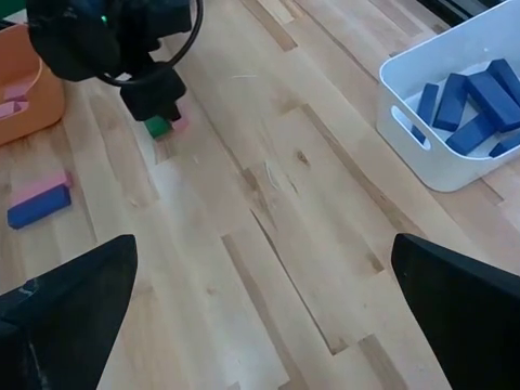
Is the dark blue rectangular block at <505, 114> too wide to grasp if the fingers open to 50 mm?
nope

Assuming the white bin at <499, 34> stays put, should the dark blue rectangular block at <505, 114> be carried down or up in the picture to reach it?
up

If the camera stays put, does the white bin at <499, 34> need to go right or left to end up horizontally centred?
left

